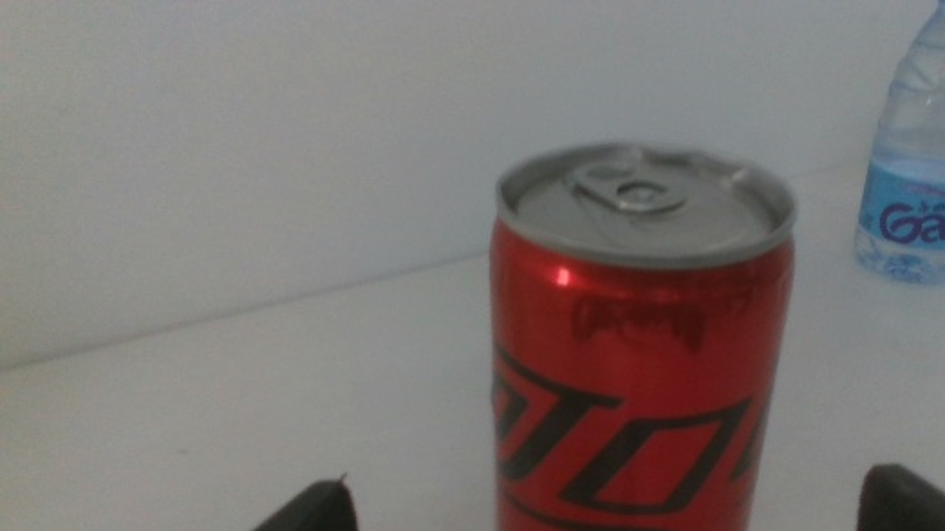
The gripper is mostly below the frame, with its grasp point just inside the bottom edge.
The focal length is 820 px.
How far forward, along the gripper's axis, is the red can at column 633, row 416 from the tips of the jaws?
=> approx. 4.5 centimetres
